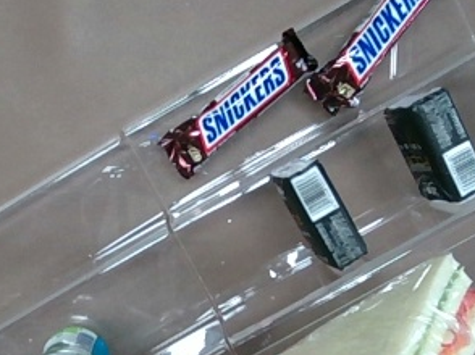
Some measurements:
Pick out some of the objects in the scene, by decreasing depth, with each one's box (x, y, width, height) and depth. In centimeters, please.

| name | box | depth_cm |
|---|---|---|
| chocolate bar | [158, 29, 159, 150] | 48.7 |
| small black box | [271, 160, 96, 109] | 41.1 |

